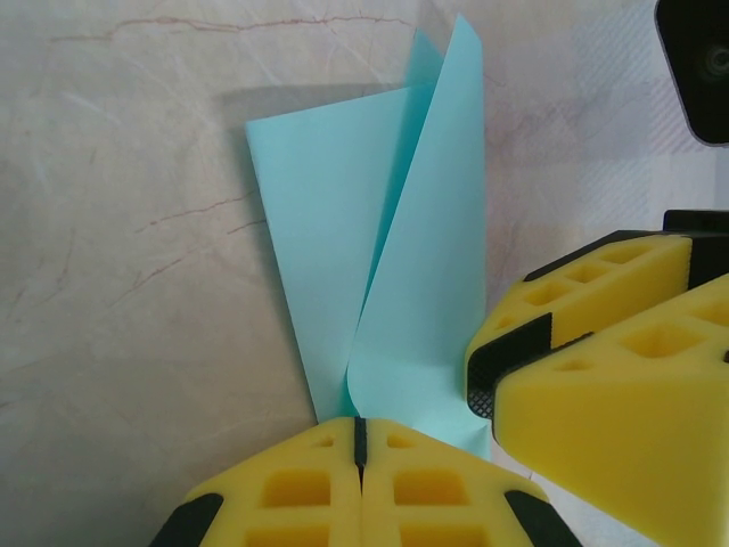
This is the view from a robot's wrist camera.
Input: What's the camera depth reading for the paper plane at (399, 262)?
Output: The camera is 102 mm from the paper plane at (399, 262).
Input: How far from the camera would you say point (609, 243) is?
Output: The camera is 123 mm from point (609, 243).
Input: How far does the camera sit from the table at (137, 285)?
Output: 64 mm or so.
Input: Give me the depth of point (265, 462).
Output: I'd say 71 mm.
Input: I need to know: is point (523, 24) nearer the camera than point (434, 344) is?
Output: no
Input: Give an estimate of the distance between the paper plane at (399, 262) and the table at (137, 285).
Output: They're about 56 mm apart.
